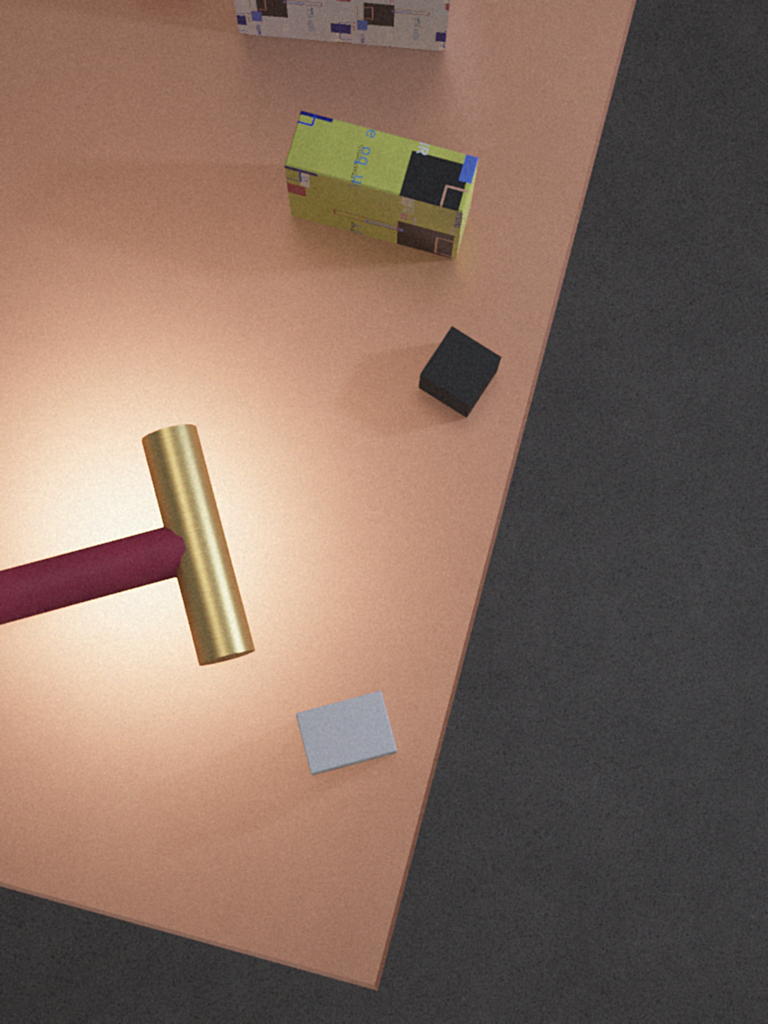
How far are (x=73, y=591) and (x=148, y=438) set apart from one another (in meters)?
0.079

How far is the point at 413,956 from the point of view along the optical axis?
1654mm

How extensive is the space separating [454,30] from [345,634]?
30.8 centimetres

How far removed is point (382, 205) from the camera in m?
0.796

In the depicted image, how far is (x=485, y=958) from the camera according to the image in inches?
65.14

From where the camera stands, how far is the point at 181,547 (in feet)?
2.606

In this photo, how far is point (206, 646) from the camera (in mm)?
788

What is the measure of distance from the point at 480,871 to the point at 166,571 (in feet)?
3.109

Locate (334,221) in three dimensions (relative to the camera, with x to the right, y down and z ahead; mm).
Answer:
(-24, -141, 837)

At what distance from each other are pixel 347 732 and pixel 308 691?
49mm

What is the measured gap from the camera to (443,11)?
2.685ft

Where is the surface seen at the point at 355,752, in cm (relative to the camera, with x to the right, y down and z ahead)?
(-1.3, 10.7, 76.5)

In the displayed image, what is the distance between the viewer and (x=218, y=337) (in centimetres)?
83.7

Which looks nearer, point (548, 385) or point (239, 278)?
point (239, 278)

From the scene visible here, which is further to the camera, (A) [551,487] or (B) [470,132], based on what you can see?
(A) [551,487]

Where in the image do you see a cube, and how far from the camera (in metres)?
[459,371], 0.807 metres

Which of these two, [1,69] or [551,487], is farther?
[551,487]

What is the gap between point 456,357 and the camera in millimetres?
808

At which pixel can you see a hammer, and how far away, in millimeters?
(152, 557), 793 millimeters
